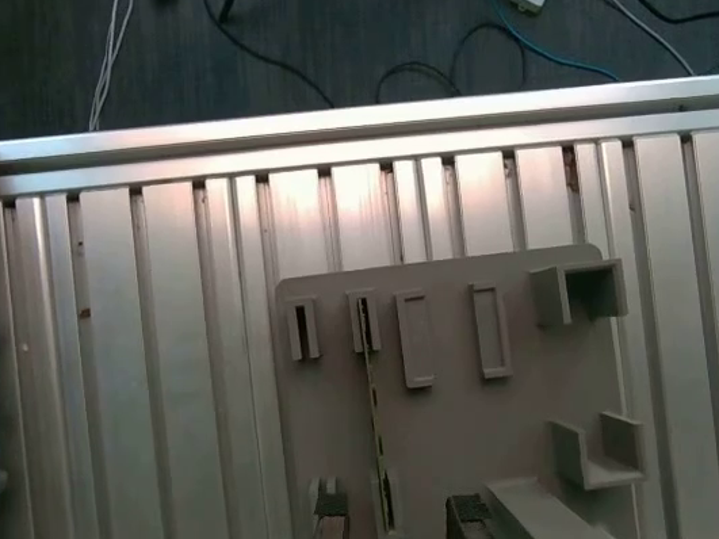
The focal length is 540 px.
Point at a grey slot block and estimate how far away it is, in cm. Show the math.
Pixel: (585, 289)
Edge pixels: (534, 298), (623, 287)
Apparent span = √((623 - 534)² + (298 - 287)²) = 90 px
Actual span ≈ 5.0 cm
Depth = focal length · actual span / apparent span = 540 · 5.0 / 90 = 30.0 cm
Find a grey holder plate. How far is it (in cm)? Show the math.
Pixel: (492, 378)
Edge pixels: (285, 455), (615, 416)
Apparent span = √((615 - 285)² + (455 - 416)²) = 332 px
Actual span ≈ 20.4 cm
Depth = focal length · actual span / apparent span = 540 · 20.4 / 332 = 33.2 cm
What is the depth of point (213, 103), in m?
1.161
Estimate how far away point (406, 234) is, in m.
0.342
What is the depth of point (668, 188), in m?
0.349
